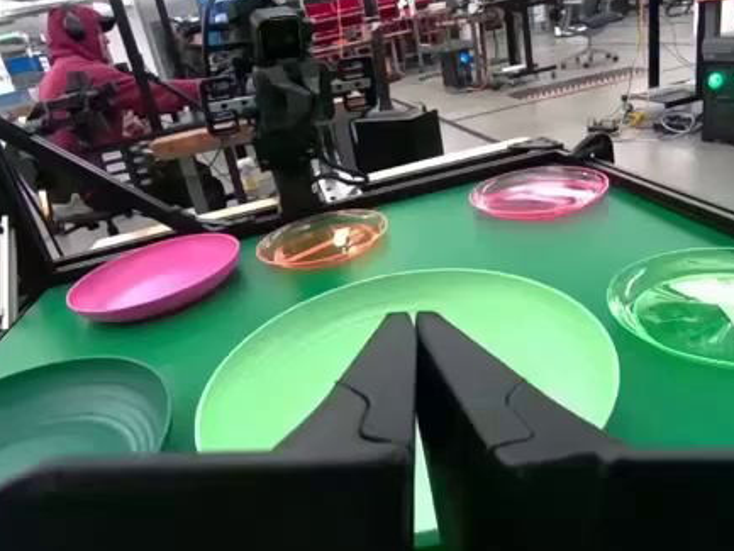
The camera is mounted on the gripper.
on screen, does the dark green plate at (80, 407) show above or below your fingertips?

Below.

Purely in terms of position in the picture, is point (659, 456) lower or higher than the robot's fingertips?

Lower.

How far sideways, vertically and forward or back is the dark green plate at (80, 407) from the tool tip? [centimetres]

23.4 centimetres to the left, 20.5 centimetres down, 26.2 centimetres forward.

